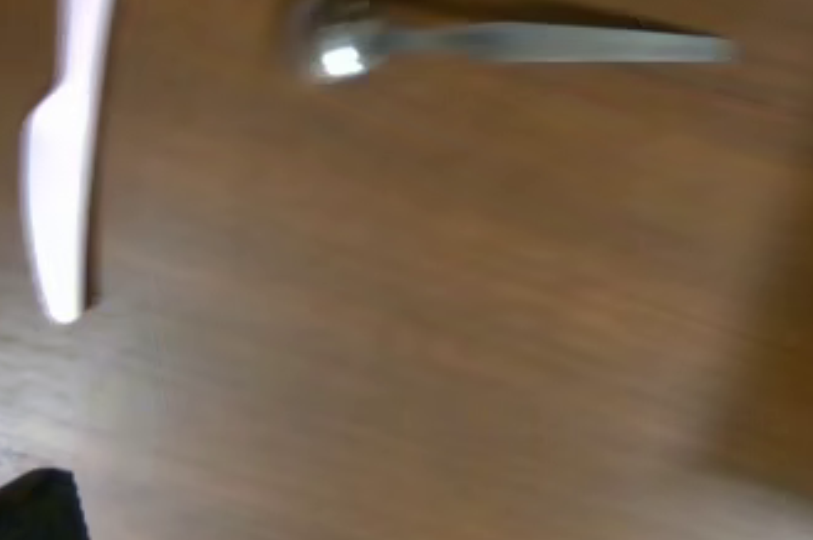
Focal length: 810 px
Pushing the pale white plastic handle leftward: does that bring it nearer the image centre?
no

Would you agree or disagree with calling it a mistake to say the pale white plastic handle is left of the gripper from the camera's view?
disagree

